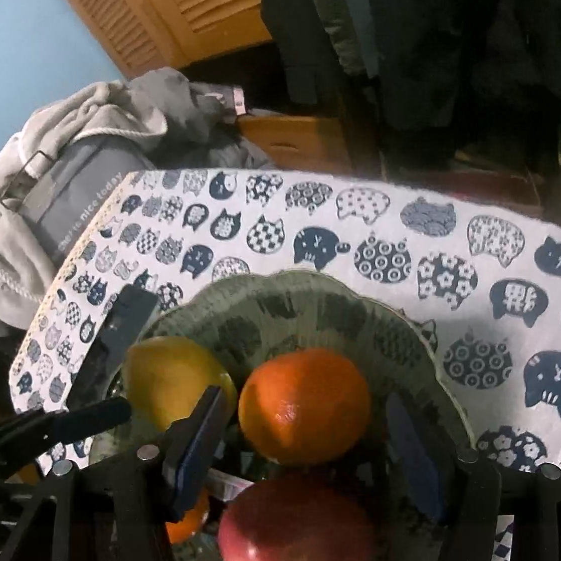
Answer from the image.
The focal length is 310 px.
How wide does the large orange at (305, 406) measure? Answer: ~62 mm
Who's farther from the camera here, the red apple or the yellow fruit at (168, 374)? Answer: the yellow fruit
